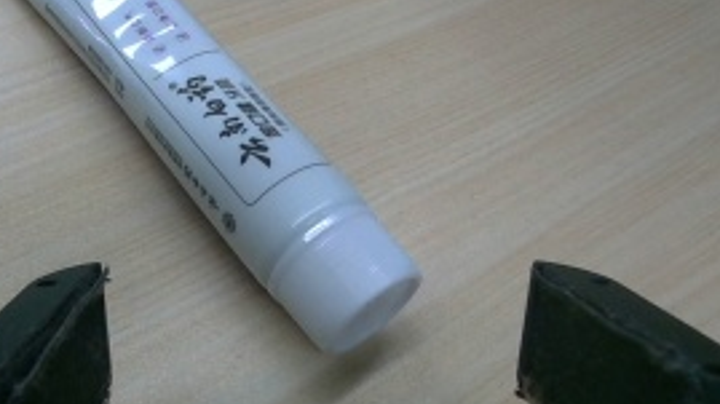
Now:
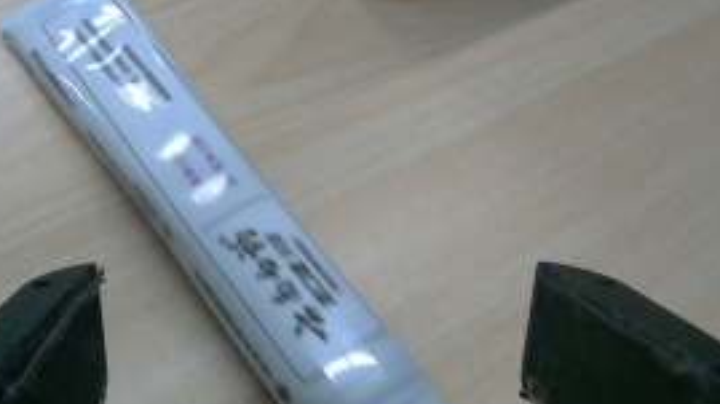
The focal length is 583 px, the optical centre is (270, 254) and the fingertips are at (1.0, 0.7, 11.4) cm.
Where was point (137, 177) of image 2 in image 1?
[92, 40]
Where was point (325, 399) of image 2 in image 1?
[268, 219]
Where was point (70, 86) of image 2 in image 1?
out of view
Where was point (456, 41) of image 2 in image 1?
out of view
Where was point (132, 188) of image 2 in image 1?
[86, 52]
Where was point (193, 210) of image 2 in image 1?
[145, 61]
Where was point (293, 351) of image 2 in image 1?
[238, 178]
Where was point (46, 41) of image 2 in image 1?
out of view
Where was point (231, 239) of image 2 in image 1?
[181, 84]
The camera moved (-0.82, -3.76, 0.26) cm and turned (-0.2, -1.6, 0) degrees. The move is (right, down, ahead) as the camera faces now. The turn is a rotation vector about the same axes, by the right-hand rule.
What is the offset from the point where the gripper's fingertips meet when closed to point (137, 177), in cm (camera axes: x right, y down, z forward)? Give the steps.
In image 1: (92, 40)
Lens distortion: small
With the camera's turn undone = (92, 40) rotated by (0.2, 1.6, 0) degrees = (109, 39)
Parallax in y = 39 − 177 = -138 px
Pixels from centre = 39 − 254 = -215 px
Depth = (focal length × move down − pixels from centre × move ahead) ÷ parallax = (583 × (-3.76) − (-215) × 0.26) ÷ (-138) = (-2192.08 − (-55.9)) ÷ (-138) = -2136.18 ÷ (-138) = 15.5 cm
Right of the camera = (x − centre x) × depth ÷ focal length = (137 − 270) × 15.5 ÷ 583 = -3.5 cm
Down from the camera = (y − centre y) × depth ÷ focal length = (177 − 254) × 15.5 ÷ 583 = -2.0 cm
Offset = (right, down, depth) − fingertips = (-3.5, -2.0, 15.5) − (1.0, 0.7, 11.4) = (-4.5, -2.7, 4.1) cm
Would closing now pinch that exact spot? no
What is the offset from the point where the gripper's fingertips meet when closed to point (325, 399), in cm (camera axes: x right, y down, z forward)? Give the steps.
In image 1: (268, 219)
Lens distortion: small
With the camera's turn undone = (268, 219) rotated by (0.2, 1.6, 0) degrees = (284, 217)
Parallax in y = 217 − 399 = -182 px
Pixels from centre = 217 − 254 = -37 px
Depth = (focal length × move down − pixels from centre × move ahead) ÷ parallax = (583 × (-3.76) − (-37) × 0.26) ÷ (-182) = (-2192.08 − (-9.62)) ÷ (-182) = -2182.46 ÷ (-182) = 12.0 cm
Right of the camera = (x − centre x) × depth ÷ focal length = (325 − 270) × 12.0 ÷ 583 = 1.1 cm
Down from the camera = (y − centre y) × depth ÷ focal length = (399 − 254) × 12.0 ÷ 583 = 3.0 cm
Offset = (right, down, depth) − fingertips = (1.1, 3.0, 12.0) − (1.0, 0.7, 11.4) = (0.1, 2.3, 0.6) cm
Would closing now pinch that exact spot? no
